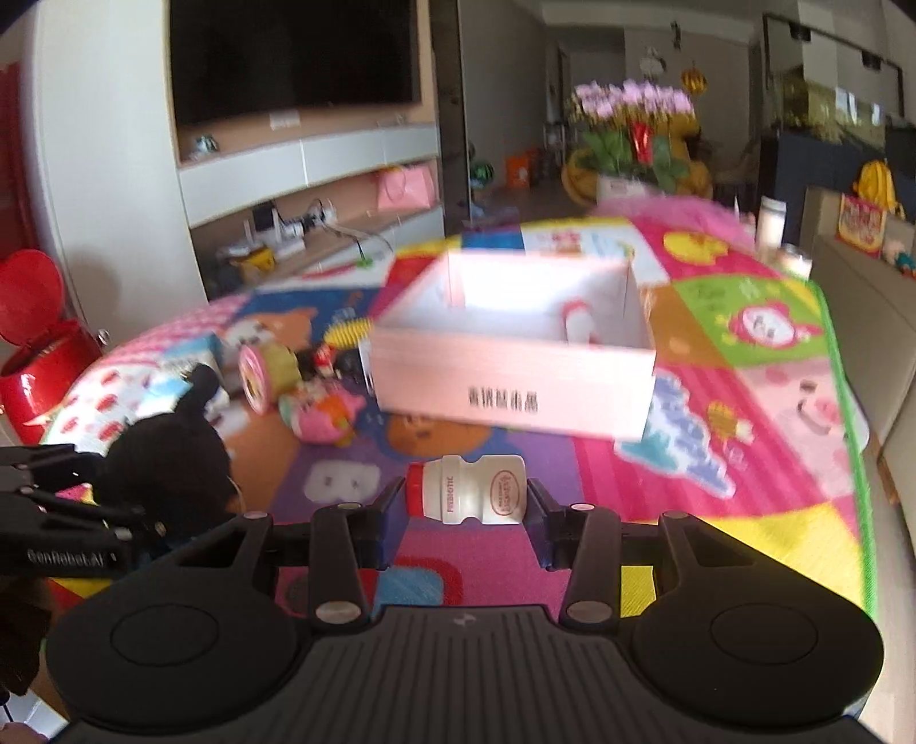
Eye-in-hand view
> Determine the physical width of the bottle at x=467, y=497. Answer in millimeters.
17
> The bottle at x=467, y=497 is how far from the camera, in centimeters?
12.1
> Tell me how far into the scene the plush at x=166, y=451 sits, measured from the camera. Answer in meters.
0.173
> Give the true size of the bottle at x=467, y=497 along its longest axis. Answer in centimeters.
3.1
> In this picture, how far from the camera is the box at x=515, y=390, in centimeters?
28.2
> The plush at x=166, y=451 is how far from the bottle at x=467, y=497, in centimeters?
15.7
